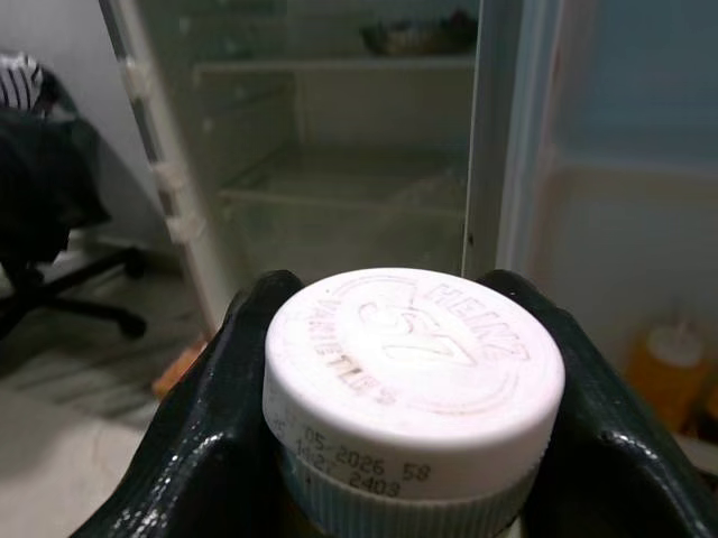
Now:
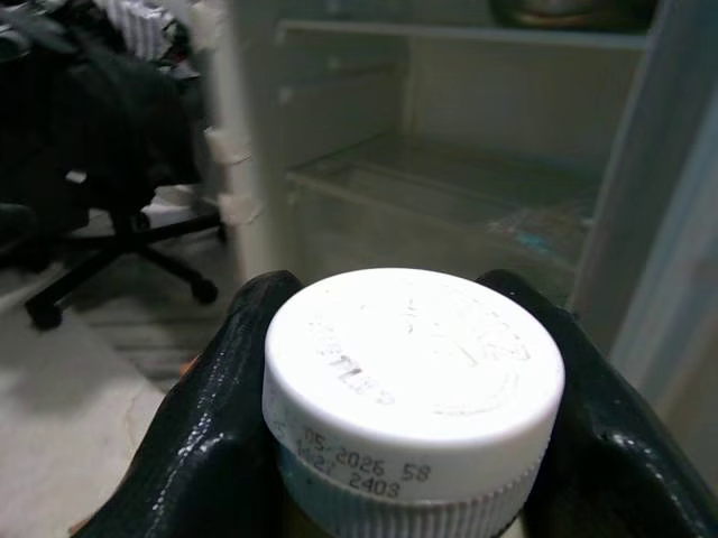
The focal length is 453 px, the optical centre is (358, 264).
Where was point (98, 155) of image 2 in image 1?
[3, 211]
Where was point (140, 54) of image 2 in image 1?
[14, 105]
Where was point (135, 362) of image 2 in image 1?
[82, 408]
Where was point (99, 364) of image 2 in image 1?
[43, 421]
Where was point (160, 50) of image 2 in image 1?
[32, 99]
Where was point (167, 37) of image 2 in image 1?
[36, 85]
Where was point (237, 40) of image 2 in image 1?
[164, 87]
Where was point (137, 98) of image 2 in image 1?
[32, 149]
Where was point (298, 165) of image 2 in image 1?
[227, 182]
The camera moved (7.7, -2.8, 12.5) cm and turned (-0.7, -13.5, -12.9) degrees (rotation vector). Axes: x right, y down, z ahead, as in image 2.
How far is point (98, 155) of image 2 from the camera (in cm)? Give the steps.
Match in image 1: (3, 211)
Lens distortion: small
Corrected for the turn = (3, 211) rotated by (0.7, 13.5, 12.9) degrees = (167, 156)
Shift in x = 167 - 98 = 69 px
Pixels from centre = 167 - 358 = -191 px
Depth = (focal length · move right - pixels from centre · move ahead) / shift = (453 · 7.7 - (-191) · 12.5) / 69 = (3488.1 - (-2387.5)) / 69 = 5875.6 / 69 = 85.2 cm
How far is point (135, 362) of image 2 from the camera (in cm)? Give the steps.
Match in image 1: (82, 408)
Lens distortion: small
Corrected for the turn = (82, 408) rotated by (0.7, 13.5, 12.9) degrees = (191, 340)
Shift in x = 191 - 135 = 56 px
Pixels from centre = 191 - 358 = -167 px
Depth = (focal length · move right - pixels from centre · move ahead) / shift = (453 · 7.7 - (-167) · 12.5) / 56 = (3488.1 - (-2087.5)) / 56 = 5575.6 / 56 = 99.6 cm
